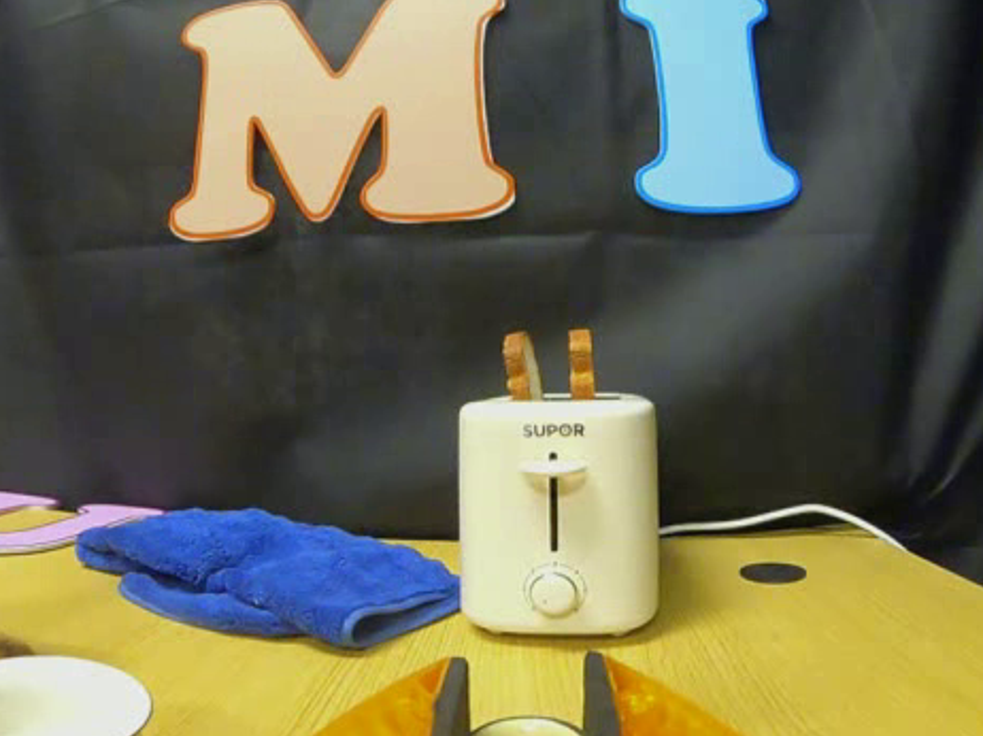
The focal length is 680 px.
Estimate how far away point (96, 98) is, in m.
0.691
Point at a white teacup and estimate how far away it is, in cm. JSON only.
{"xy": [37, 717], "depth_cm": 16.7}
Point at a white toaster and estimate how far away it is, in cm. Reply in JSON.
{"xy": [558, 452], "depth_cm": 40.2}
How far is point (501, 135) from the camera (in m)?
0.656
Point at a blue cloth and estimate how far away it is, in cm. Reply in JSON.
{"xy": [254, 573], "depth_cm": 45.6}
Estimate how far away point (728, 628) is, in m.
0.416
